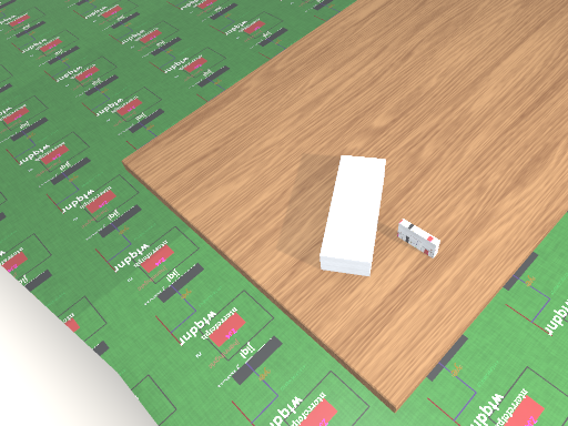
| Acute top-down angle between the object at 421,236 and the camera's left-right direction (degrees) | 43 deg |
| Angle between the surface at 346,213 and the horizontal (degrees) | 0 deg |
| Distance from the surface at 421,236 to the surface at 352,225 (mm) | 112 millimeters |
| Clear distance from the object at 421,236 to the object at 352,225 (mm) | 36 millimeters |
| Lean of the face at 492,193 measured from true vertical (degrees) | 90 deg |
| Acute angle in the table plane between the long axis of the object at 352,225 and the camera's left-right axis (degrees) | 77 deg |
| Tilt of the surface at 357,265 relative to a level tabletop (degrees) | 88 deg |
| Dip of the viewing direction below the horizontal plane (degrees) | 53 deg |
